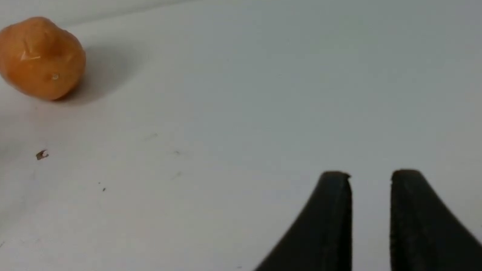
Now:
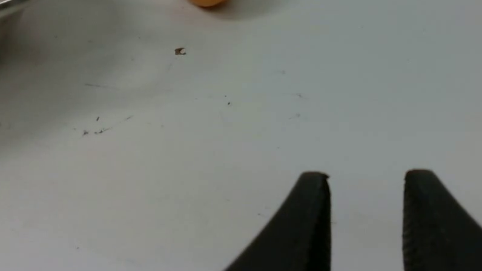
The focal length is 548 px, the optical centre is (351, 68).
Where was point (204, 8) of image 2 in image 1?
[57, 100]
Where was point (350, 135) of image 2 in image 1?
[237, 172]
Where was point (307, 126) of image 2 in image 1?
[191, 181]
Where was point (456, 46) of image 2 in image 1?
[323, 44]
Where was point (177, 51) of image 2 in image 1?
[38, 156]
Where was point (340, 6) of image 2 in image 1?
[201, 47]
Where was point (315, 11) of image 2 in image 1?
[176, 61]
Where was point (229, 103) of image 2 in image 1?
[104, 189]
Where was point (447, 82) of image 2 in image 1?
[321, 83]
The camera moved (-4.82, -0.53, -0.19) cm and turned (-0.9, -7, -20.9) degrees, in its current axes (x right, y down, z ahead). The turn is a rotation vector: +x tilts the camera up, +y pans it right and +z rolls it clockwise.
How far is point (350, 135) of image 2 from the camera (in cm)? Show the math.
Match in image 1: (237, 172)
Lens distortion: small
Corrected for the turn = (237, 172) rotated by (0.9, 7, 20.9) degrees = (277, 127)
Parallax in x = 277 - 350 = -73 px
Pixels from centre = 277 - 351 = -74 px
Depth = (focal length × move right - pixels from centre × move ahead) / parallax = (548 × (-4.82) - (-74) × (-0.19)) / (-73) = (-2641.36 - 14.06) / (-73) = -2655.42 / (-73) = 36.4 cm
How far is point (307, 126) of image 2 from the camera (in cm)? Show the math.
Match in image 1: (191, 181)
Lens distortion: small
Corrected for the turn = (191, 181) rotated by (0.9, 7, 20.9) degrees = (233, 118)
Parallax in x = 233 - 307 = -74 px
Pixels from centre = 233 - 351 = -118 px
Depth = (focal length × move right - pixels from centre × move ahead) / parallax = (548 × (-4.82) - (-118) × (-0.19)) / (-74) = (-2641.36 - 22.42) / (-74) = -2663.78 / (-74) = 36.0 cm
